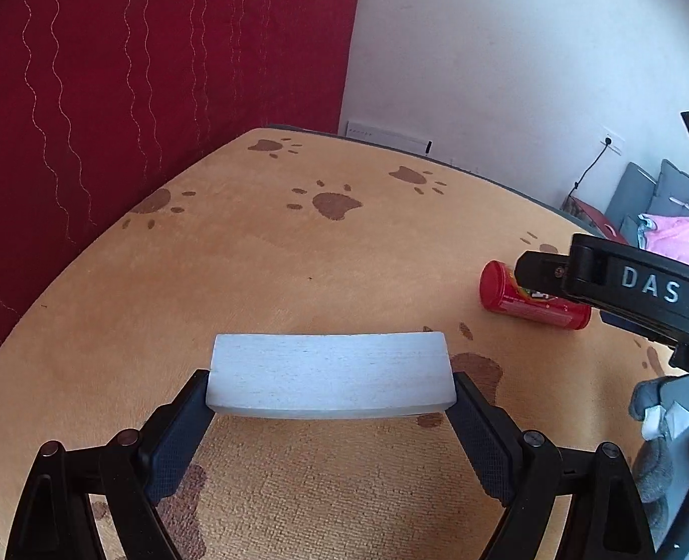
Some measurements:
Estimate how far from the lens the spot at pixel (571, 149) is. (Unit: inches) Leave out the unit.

44.6

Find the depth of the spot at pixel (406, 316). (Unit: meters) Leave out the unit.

0.175

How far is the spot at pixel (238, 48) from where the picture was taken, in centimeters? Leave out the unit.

31.8

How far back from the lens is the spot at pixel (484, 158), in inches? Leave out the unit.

51.7

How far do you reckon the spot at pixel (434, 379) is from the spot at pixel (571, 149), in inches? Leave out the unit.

65.4

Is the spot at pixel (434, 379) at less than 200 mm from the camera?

Yes.

